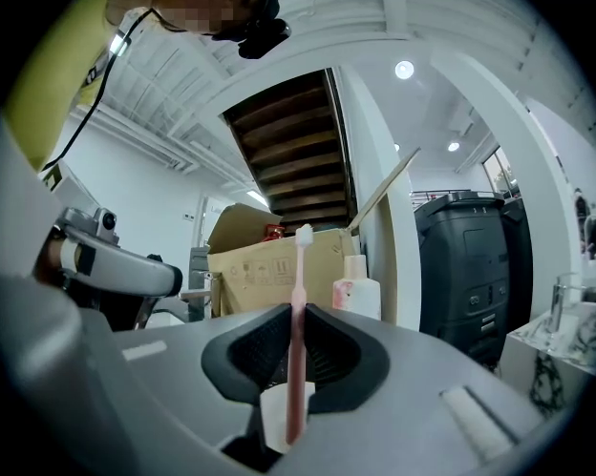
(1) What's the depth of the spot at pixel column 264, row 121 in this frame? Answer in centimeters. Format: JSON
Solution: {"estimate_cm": 141}
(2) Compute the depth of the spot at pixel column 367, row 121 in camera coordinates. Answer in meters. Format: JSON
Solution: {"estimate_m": 0.57}
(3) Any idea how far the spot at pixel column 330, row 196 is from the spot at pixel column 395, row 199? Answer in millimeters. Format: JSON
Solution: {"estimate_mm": 1559}
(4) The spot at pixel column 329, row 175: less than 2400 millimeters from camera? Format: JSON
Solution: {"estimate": true}
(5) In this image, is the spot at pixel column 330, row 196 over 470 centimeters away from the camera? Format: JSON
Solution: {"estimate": false}
